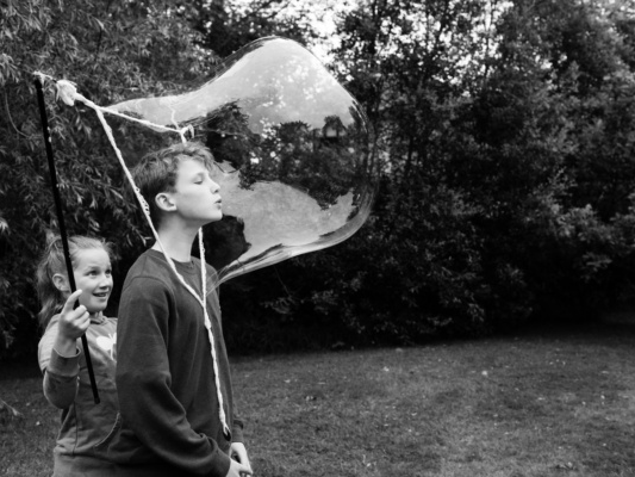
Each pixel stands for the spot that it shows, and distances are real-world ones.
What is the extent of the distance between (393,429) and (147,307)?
452 centimetres

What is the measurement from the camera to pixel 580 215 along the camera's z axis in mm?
8901

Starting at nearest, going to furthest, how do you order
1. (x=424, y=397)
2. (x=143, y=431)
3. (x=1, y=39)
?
(x=143, y=431)
(x=1, y=39)
(x=424, y=397)

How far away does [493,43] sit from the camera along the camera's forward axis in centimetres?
930

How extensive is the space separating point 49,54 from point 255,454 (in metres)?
3.11

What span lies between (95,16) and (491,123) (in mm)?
5342

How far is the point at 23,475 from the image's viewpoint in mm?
5057

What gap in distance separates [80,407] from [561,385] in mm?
5911

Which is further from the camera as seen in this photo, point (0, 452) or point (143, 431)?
point (0, 452)

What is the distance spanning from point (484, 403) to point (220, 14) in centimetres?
580

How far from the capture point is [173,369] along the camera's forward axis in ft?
5.91

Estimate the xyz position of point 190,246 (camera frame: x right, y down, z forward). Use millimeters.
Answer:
(-343, 21, 1981)

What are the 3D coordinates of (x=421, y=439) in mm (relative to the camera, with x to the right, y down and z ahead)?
(801, 1551, 5692)

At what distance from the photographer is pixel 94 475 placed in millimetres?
2140

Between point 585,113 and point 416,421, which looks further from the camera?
point 585,113

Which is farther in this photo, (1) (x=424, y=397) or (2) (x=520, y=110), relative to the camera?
(2) (x=520, y=110)

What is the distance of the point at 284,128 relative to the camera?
2652mm

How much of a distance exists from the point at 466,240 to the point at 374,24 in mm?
2944

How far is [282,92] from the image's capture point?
2.62m

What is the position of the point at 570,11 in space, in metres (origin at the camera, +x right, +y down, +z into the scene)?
(3.40, -3.05, 9.90)

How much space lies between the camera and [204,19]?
9413 mm

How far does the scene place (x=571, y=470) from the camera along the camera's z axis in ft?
16.6

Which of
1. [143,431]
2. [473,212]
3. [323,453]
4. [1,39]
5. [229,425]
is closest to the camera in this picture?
[143,431]
